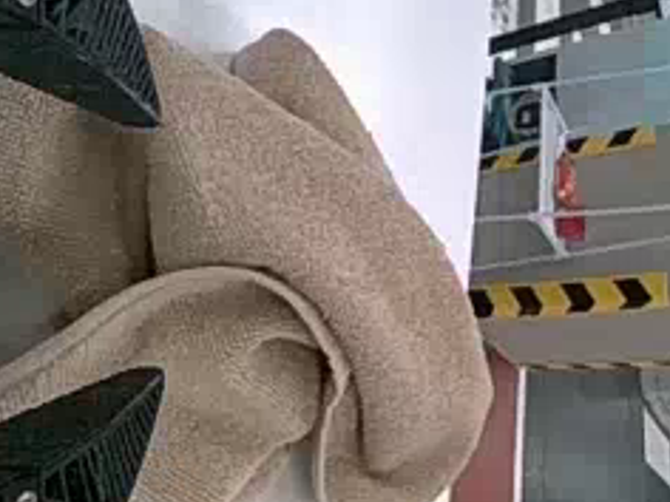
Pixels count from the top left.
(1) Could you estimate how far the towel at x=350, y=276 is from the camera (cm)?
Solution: 25 cm.
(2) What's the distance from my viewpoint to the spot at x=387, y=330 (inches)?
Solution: 10 in.
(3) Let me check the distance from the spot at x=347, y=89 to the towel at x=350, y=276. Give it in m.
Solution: 0.23 m.
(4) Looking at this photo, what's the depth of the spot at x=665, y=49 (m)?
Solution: 2.41 m.
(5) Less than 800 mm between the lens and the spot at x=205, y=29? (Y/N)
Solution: Y.
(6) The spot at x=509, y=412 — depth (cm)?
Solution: 284 cm.
